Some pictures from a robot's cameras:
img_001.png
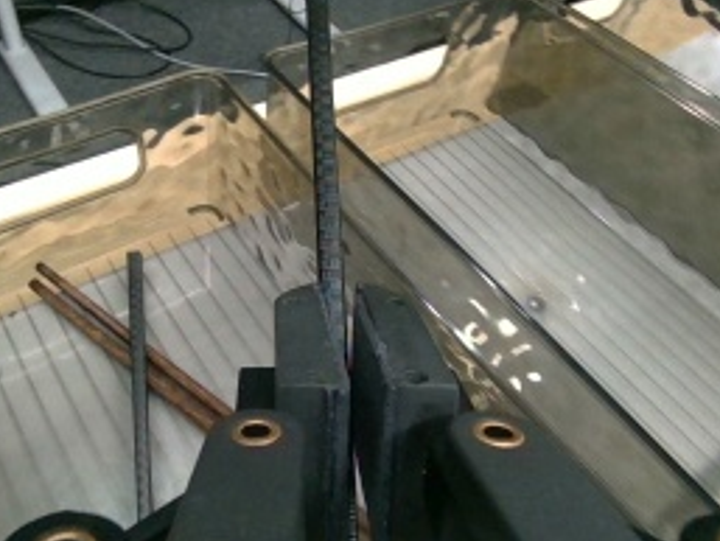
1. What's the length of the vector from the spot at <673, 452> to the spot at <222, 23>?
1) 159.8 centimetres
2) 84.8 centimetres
1
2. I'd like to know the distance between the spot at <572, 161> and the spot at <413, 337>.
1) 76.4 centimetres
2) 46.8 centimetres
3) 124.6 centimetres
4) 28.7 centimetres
4
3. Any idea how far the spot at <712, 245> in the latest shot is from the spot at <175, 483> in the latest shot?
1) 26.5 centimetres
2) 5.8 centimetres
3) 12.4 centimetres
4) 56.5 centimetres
1
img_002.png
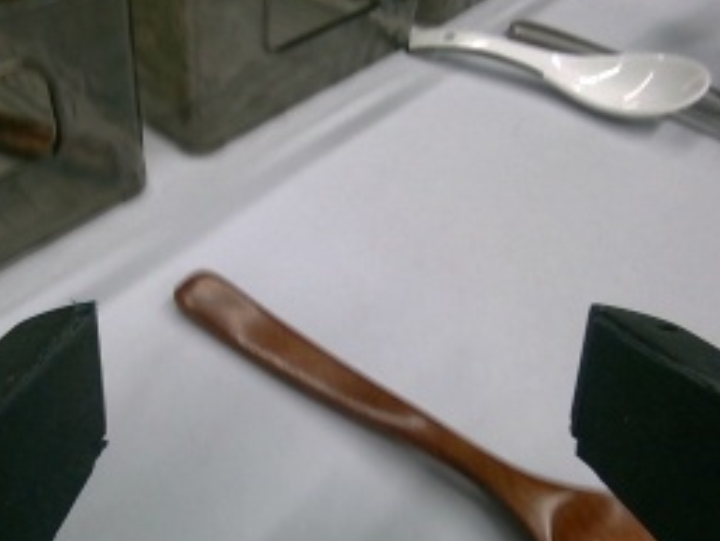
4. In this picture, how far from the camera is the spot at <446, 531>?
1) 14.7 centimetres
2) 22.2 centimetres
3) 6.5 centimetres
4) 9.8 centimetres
1
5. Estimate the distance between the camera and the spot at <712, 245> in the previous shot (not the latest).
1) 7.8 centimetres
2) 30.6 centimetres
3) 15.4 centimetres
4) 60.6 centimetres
2
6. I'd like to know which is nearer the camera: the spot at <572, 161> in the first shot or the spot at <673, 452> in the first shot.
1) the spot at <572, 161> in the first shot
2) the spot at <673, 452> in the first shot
2
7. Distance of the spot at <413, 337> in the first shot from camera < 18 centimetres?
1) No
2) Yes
2
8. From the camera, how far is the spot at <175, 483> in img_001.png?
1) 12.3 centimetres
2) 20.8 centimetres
2
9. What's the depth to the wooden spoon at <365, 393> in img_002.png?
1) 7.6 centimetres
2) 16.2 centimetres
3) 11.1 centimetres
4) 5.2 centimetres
2
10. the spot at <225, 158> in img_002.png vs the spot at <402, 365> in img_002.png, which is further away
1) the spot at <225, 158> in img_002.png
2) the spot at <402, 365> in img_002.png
1
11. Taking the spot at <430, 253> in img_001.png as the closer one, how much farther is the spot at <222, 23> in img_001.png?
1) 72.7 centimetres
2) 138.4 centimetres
2
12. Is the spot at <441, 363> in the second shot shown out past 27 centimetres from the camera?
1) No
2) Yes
1
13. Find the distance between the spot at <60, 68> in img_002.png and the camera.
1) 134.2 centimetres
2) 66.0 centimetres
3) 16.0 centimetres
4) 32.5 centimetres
3
